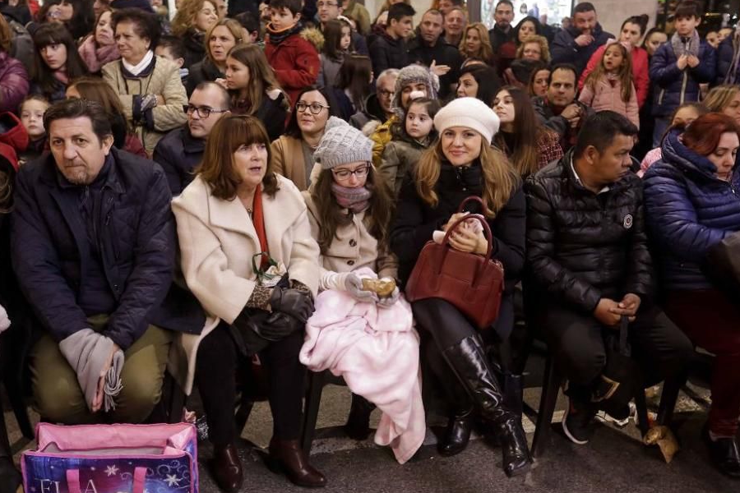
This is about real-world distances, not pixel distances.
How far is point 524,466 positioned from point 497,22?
6520 mm

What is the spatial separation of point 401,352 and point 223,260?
85 centimetres

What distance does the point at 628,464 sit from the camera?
320 cm

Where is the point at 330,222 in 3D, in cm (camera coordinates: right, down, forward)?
(-18, -11, 333)

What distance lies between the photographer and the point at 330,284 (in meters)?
3.24

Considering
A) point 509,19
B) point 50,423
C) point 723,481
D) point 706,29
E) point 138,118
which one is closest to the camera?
point 50,423

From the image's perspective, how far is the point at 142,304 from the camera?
9.21 ft

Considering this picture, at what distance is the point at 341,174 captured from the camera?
130 inches

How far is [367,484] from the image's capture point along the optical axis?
304 cm

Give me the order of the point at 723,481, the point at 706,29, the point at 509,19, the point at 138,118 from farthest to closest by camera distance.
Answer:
1. the point at 706,29
2. the point at 509,19
3. the point at 138,118
4. the point at 723,481

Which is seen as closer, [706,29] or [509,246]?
[509,246]

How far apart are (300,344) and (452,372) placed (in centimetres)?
66

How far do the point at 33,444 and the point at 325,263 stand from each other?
161cm

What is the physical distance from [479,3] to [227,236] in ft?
25.5

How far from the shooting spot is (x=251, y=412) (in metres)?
3.60

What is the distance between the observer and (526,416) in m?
3.58

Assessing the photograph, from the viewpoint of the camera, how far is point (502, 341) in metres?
3.24

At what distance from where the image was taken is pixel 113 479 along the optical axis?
240cm

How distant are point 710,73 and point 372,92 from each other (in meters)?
3.32

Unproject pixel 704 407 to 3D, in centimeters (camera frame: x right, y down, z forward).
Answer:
(173, 84, 371)

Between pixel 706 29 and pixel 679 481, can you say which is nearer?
pixel 679 481

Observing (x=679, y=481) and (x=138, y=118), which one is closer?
(x=679, y=481)

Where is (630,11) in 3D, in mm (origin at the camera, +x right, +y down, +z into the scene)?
(4172, -3765, 11475)
